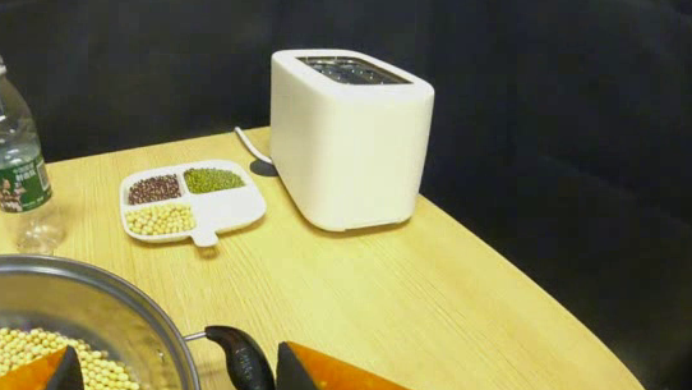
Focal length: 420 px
<question>Give an estimate of the distance between the wooden table at column 439, row 307 and point column 195, row 302. Answer in cm. Just the number.</question>
<answer>20.3</answer>
<question>Which one is deeper in the image, the wooden table at column 439, row 307 or point column 323, row 381?</question>
<answer>wooden table at column 439, row 307</answer>
<question>Range to point column 263, row 44, in cm? Just the number.</question>
<answer>66.4</answer>
<question>Which one is more distant from the lens: point column 195, row 302 or point column 330, row 178?</question>
<answer>point column 330, row 178</answer>
<question>Along the viewing direction, how far away is point column 152, row 161, in cm? Just the number.</question>
<answer>51.6</answer>
<question>Depth reading at point column 455, row 27, in cm? Just the number.</question>
<answer>69.5</answer>
<question>quick q: point column 481, row 310 under 20 centimeters from the cam?</question>
<answer>no</answer>
<question>Now find how far point column 481, row 310 is from point column 263, row 44. Answer in cm. Just the number.</question>
<answer>58.2</answer>
